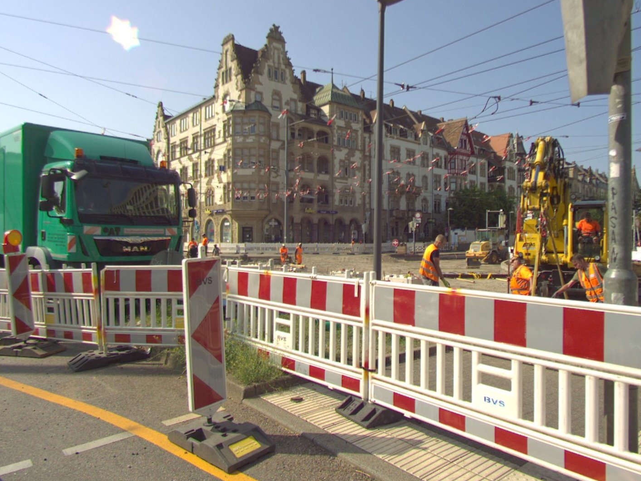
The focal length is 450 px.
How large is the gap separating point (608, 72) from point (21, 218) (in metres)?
9.61

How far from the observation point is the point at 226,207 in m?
50.5

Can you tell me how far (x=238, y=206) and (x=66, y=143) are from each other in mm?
41540

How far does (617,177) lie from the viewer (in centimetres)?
240

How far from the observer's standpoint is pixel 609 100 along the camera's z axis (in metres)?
2.42

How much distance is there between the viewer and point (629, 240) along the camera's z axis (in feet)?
7.73

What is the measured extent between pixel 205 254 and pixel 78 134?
22.9 feet

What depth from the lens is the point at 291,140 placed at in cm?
5207

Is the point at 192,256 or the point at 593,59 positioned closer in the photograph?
the point at 593,59

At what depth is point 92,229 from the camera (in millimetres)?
7824

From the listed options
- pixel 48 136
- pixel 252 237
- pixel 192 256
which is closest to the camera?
pixel 192 256

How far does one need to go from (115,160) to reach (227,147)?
41866 mm

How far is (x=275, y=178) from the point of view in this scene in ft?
171

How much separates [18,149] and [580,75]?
967 cm

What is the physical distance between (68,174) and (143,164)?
1415mm

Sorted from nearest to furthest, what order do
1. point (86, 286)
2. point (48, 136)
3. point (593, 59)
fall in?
point (593, 59), point (86, 286), point (48, 136)

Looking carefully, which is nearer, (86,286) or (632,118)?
(632,118)

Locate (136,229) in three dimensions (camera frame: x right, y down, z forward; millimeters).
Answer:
(-3418, -210, 8482)

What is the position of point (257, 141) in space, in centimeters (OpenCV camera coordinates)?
(-686, -1051, 4953)

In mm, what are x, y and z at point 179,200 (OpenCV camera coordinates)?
(-2866, -786, 9291)

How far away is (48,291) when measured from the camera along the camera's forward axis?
6089mm

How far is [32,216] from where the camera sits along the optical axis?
8.76 m
